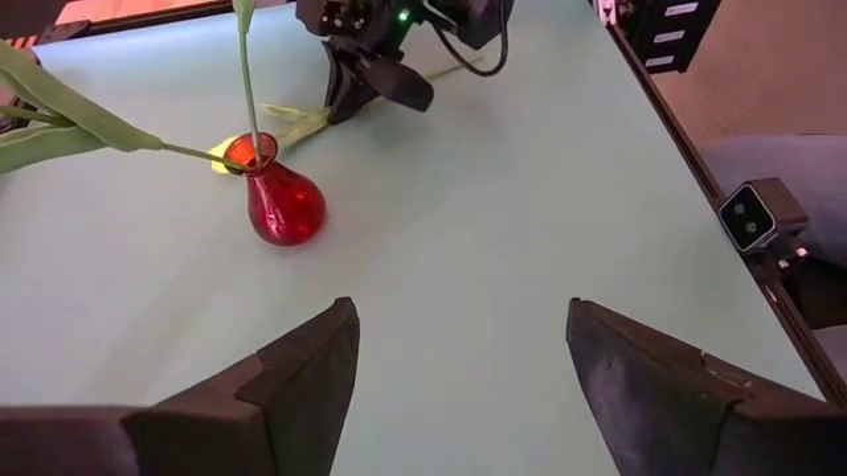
Interpolating halfway from the green stem located at x=50, y=120 toward the red vase located at x=286, y=205, is the new point to the right or left of where you started?
=> Right
From the camera's spot, on which side of the red vase located at x=286, y=205 should I tell someone to look for the green stem located at x=50, y=120, right or left?
=> Left
A helper must lay a rope straight from the camera to one object. Which requires the shortest rope, the red vase located at x=286, y=205 or the green stem located at x=50, y=120?
=> The green stem
Rotate this image 180 degrees: would the red vase located at x=286, y=205 then appear lower than the green stem located at x=50, y=120?
=> No
